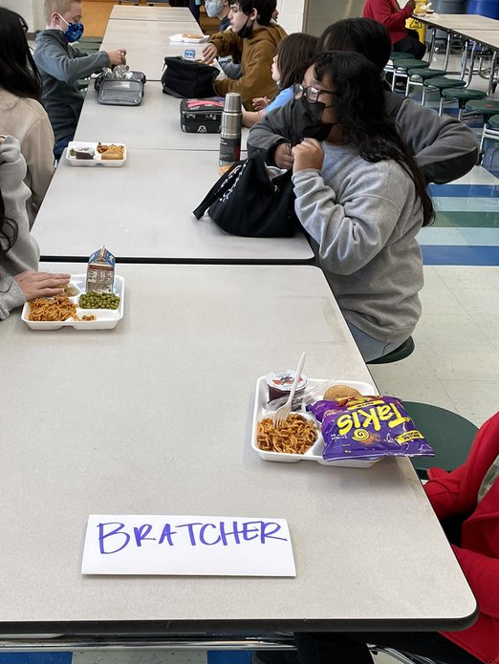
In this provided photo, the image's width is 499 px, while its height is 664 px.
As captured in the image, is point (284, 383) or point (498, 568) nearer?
point (498, 568)

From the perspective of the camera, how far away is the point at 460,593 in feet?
3.95

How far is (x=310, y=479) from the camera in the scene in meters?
1.42

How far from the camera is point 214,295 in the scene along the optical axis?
2.06 metres

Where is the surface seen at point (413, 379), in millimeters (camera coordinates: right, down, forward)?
(620, 182, 3307)

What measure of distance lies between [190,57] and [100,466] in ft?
12.9

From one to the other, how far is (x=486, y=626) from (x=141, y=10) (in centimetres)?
762

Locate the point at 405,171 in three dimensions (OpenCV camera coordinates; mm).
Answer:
(400, -413, 2236)

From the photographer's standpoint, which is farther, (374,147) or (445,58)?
(445,58)

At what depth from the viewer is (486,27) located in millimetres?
8154

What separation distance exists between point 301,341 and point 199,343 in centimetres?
22

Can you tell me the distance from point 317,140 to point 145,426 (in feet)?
3.83

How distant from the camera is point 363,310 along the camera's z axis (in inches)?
94.7

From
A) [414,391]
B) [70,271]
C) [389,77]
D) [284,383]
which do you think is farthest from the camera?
[389,77]

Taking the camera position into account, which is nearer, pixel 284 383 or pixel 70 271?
pixel 284 383

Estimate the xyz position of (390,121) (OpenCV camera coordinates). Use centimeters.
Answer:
(37, -56, 232)

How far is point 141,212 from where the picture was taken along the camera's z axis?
2.60 m

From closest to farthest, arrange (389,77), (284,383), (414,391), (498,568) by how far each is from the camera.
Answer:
(498,568), (284,383), (414,391), (389,77)

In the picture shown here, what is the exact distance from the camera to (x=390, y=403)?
1.51m

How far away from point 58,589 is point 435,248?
12.9ft

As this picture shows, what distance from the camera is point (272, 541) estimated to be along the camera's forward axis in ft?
4.10

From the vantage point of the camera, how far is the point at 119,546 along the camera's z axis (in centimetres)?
122

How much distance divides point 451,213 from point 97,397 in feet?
13.6
